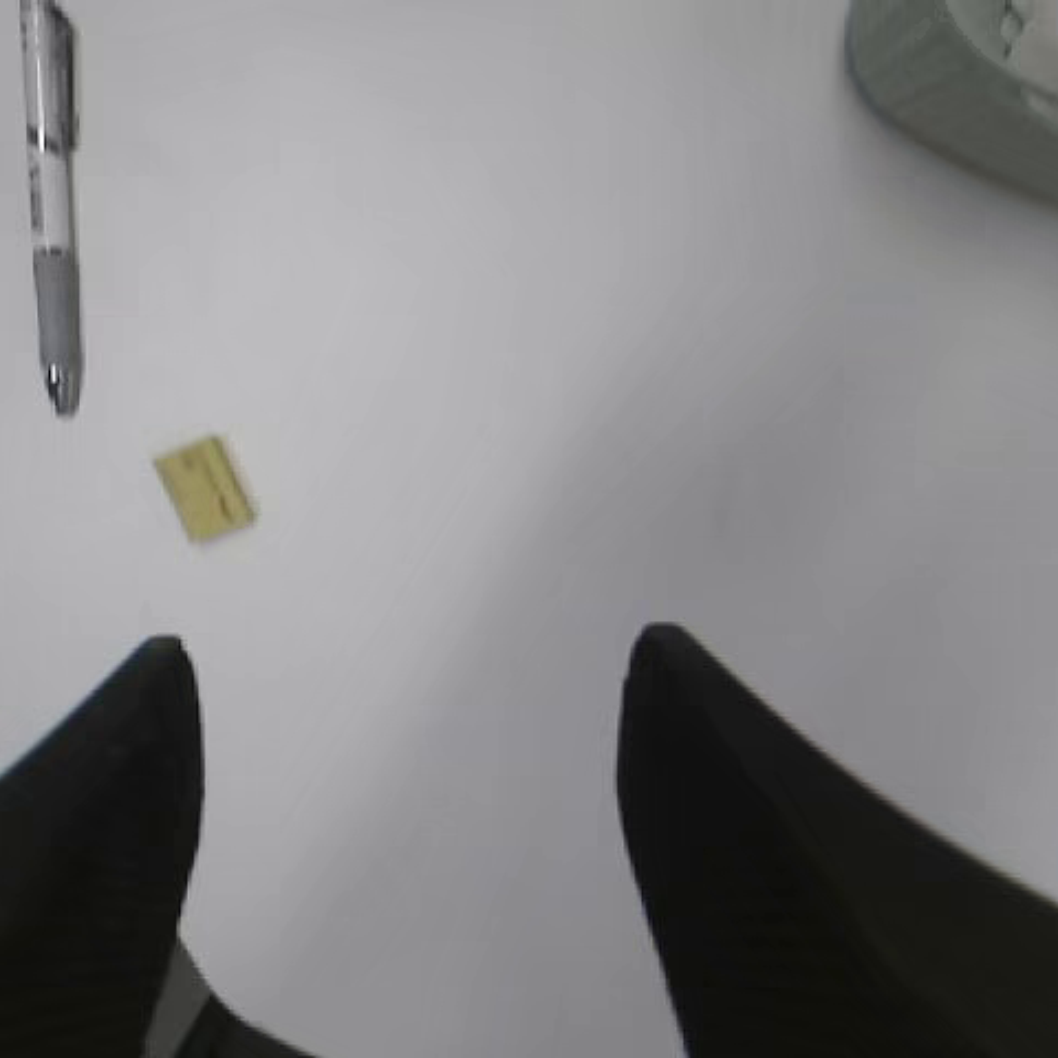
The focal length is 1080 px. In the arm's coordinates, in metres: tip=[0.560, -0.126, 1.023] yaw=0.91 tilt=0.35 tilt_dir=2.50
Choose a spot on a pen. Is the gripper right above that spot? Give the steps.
Pen: at (51, 93)
Going straight down, the gripper lands at: (406, 510)
Error right in the image ≈ -0.109 m
Error up in the image ≈ 0.132 m
Image right, in the arm's axes = (cos(yaw), sin(yaw)) = (cos(0.91), sin(0.91)) = (0.614, 0.790)
Image up, in the arm's axes = (-sin(yaw), cos(yaw)) = (-0.790, 0.614)
Move = error right × image right + error up × image up = -0.109 × (0.614, 0.790) + 0.132 × (-0.790, 0.614) = (-0.171, -0.005) m
New position = tip + move = (0.560, -0.126) + (-0.171, -0.005) = (0.389, -0.131) m
Distance to move = √((-0.171)² + (-0.005)²) = 0.171 m
Lined up (within 0.02 m)? 0.171 ≥ 0.02, so no
